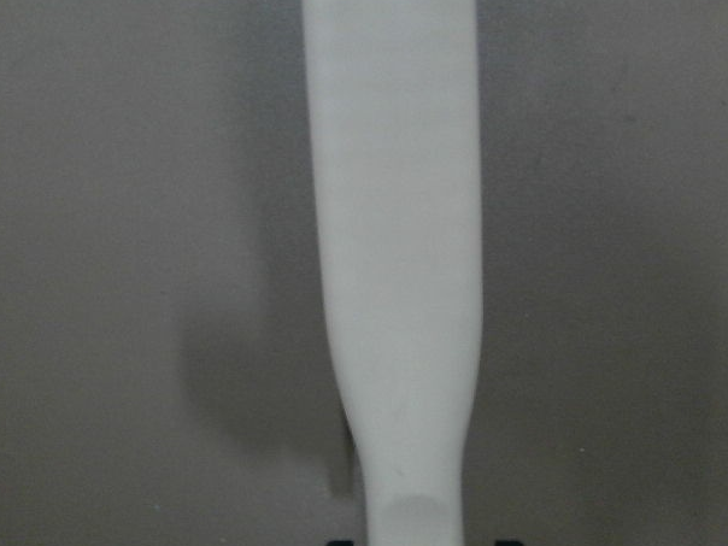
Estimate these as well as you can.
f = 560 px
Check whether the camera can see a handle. yes
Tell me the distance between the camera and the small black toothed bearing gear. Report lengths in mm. not visible
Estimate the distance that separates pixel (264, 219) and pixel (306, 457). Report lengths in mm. 83 millimeters
